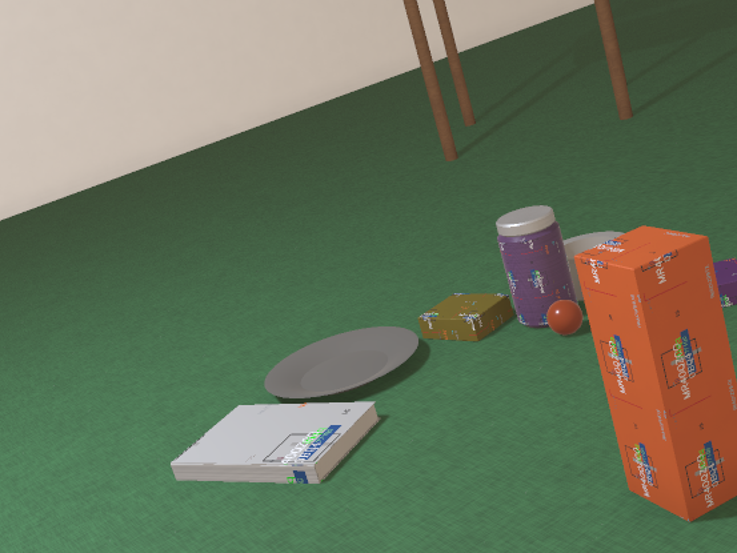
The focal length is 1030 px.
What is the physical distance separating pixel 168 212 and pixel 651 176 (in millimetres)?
1378

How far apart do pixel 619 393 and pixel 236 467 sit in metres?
0.421

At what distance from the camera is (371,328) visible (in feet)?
4.327

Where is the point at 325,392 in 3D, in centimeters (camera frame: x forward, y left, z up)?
(117.2, 4.8, -13.2)

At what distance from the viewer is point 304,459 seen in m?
1.004

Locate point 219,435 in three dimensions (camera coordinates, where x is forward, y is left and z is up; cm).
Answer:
(112.0, 16.2, -17.2)

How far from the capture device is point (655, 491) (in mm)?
794

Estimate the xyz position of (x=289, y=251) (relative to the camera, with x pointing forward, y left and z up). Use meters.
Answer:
(1.902, 0.145, 0.047)

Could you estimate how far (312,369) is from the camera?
1276 mm

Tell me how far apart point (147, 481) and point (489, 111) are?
1.844 meters

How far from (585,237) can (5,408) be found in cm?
85.4

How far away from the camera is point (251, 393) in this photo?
1269 mm

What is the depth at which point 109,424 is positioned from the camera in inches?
51.43

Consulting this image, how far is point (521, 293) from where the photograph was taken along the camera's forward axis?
1196 mm

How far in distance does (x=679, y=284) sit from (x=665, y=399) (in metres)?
0.083

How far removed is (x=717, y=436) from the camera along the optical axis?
30.09 inches

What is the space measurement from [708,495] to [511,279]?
0.469 metres

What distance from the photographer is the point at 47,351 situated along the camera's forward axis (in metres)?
1.721
